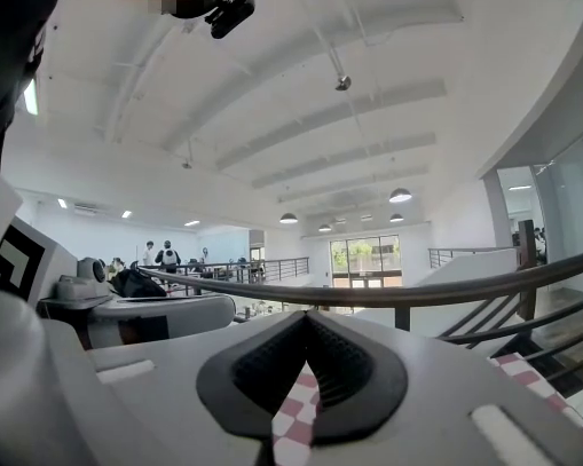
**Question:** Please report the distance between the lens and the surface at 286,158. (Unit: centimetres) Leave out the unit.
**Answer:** 417.4

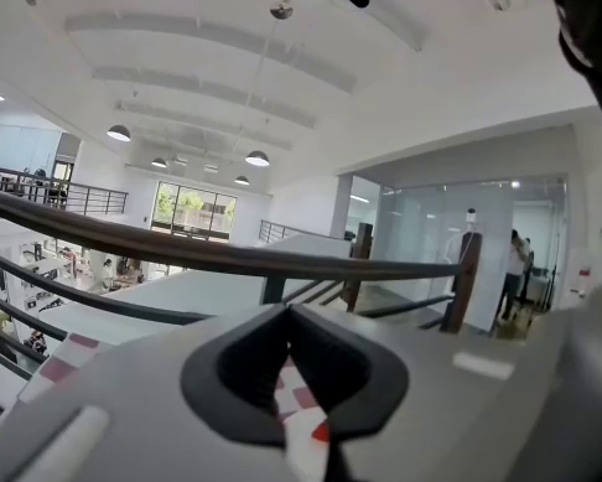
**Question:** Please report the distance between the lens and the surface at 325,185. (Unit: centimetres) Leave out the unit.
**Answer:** 372.6

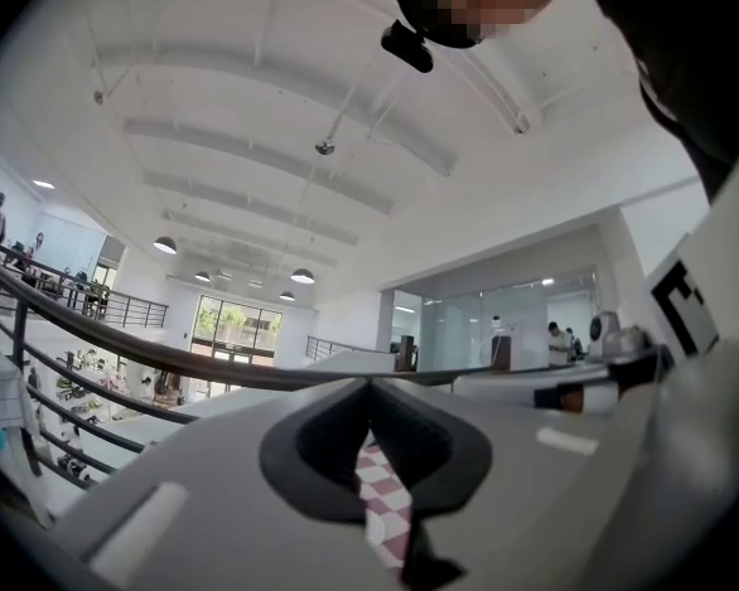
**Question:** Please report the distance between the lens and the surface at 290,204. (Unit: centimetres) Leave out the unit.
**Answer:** 353.9

